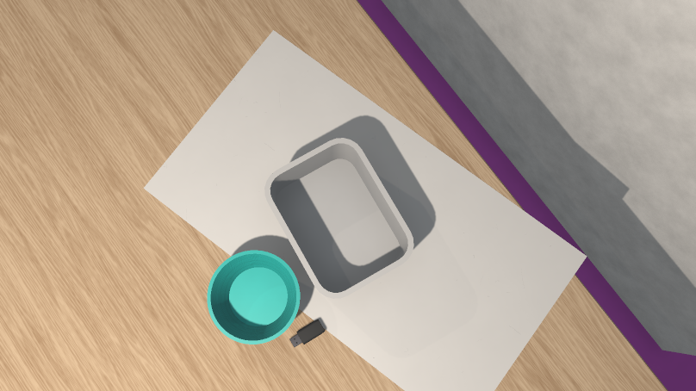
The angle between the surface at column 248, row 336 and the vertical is 18°.
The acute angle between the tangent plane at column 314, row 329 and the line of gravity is 89°.
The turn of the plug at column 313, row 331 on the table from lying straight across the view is 31°.
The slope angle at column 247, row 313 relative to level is 0°.
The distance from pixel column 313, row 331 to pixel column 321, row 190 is 18 cm.
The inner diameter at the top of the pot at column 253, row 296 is 10 cm.
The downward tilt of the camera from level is 80°.
